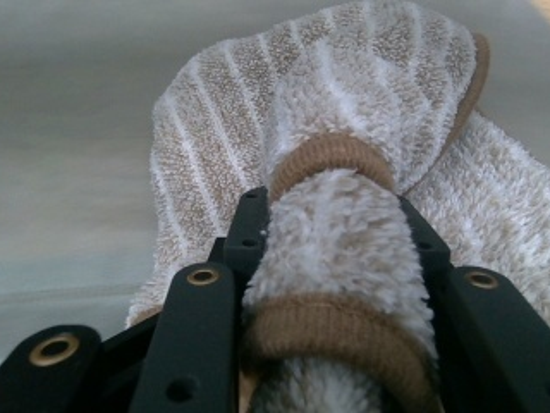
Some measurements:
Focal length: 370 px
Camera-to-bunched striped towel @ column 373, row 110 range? 9 cm
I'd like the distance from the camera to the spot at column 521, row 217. 10 cm
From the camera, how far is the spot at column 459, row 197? 11 cm
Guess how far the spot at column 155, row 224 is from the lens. 13 cm
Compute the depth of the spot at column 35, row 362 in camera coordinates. 6 cm
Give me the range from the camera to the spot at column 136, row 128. 17 cm
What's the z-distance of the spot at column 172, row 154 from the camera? 12 cm
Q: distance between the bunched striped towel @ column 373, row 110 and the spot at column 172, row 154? 7 cm
